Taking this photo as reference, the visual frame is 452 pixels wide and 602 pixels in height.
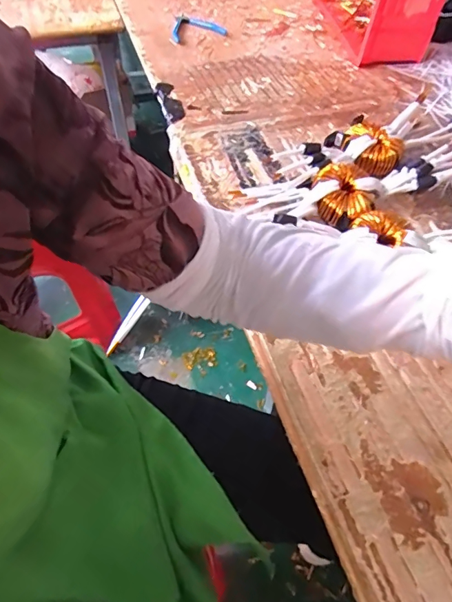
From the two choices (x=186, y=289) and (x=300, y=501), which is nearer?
(x=186, y=289)

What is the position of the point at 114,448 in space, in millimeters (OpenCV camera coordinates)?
(-114, 152, 441)

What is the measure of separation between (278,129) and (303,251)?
0.529 m

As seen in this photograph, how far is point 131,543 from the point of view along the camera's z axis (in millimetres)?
442

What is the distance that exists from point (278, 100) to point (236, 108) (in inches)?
3.31

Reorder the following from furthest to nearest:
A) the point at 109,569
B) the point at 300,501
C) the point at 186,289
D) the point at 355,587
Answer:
1. the point at 300,501
2. the point at 109,569
3. the point at 355,587
4. the point at 186,289

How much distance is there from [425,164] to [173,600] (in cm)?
65.3

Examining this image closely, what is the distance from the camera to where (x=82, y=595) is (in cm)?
41.3

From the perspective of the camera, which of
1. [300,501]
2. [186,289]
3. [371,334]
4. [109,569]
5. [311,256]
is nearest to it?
[371,334]

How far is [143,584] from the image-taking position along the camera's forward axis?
460 millimetres

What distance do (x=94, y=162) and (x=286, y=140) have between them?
564mm

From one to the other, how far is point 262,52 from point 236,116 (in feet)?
0.891

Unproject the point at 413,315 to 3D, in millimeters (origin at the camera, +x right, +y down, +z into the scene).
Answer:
(103, 8, 237)

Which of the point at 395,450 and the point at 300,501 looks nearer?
the point at 395,450

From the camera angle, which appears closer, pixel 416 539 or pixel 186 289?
pixel 186 289

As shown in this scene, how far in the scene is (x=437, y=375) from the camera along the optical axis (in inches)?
18.87

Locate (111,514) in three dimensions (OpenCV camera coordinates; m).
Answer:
(-0.114, 0.211, 0.426)

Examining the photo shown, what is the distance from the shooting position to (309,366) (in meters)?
0.483

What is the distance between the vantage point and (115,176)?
23.9 cm

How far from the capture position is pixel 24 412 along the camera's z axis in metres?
0.298

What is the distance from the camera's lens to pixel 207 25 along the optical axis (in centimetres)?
97.9

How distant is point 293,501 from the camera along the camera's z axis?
0.533m

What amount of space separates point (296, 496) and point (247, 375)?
714 mm
